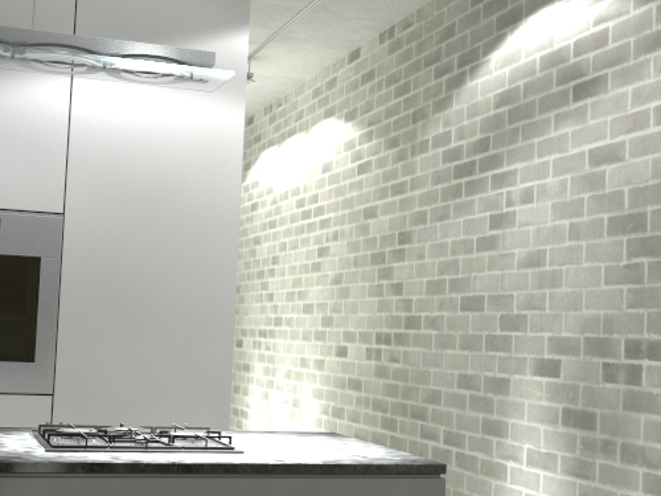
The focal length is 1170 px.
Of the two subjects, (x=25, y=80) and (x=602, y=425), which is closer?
(x=602, y=425)

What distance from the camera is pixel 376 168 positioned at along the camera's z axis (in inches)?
255

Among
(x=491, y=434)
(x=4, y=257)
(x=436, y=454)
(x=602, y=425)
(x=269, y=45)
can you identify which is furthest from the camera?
(x=269, y=45)

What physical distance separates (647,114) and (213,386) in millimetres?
1990

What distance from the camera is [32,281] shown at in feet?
14.8

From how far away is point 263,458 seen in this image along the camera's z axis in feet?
9.59

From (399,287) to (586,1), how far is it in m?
2.06

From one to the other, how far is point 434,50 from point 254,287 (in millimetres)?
3437

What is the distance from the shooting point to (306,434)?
3.68m

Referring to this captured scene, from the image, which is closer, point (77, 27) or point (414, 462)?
point (414, 462)

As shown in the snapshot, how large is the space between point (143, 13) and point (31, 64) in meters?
1.37

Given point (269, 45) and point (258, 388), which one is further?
point (258, 388)

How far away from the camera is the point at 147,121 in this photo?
4.69 m

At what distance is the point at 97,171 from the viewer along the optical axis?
15.2 ft

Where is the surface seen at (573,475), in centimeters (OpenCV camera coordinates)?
(89, 84, 429)

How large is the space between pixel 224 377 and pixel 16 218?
1.02 m

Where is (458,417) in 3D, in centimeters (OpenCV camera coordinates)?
(57, 76, 526)

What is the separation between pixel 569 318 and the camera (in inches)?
173

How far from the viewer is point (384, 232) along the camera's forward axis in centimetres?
630

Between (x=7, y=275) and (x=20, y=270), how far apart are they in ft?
0.17

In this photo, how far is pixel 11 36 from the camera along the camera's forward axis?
10.9 ft

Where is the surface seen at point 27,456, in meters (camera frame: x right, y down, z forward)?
(-0.71, 0.49, 2.73)

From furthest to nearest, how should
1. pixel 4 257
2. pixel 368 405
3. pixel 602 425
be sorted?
1. pixel 368 405
2. pixel 4 257
3. pixel 602 425
